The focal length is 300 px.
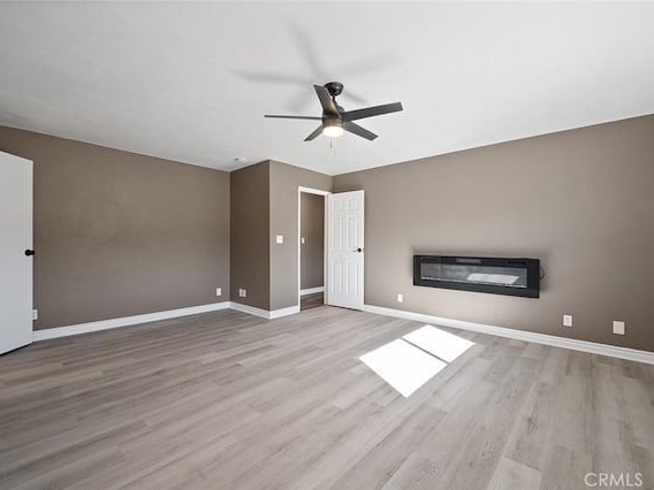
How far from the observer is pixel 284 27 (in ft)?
6.31

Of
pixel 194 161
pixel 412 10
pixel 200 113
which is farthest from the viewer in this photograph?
pixel 194 161

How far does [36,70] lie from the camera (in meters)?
2.35

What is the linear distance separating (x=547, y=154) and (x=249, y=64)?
360 cm

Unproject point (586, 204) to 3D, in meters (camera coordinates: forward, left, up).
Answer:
(3.56, -2.95, 0.47)

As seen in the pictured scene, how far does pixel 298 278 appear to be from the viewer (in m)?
5.38

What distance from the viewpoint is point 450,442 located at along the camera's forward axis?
188cm

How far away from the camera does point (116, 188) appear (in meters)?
4.35

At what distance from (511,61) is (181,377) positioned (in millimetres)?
3760

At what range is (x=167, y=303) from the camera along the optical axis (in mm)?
4874

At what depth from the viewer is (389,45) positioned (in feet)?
6.94

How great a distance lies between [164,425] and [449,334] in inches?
135

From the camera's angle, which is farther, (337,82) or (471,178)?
(471,178)

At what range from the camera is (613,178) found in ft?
11.3

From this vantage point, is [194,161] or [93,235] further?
[194,161]

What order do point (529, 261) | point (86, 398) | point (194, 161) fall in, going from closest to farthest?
point (86, 398), point (529, 261), point (194, 161)

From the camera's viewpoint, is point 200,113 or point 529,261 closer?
point 200,113

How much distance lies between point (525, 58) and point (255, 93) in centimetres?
217

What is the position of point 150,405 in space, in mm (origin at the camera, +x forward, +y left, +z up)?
(2241, 1333, -1207)

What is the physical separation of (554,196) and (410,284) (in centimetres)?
220

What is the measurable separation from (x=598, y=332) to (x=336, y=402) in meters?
3.18

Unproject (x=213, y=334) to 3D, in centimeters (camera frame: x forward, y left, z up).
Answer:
(403, 153, -120)

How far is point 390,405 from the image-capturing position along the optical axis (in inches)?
90.2
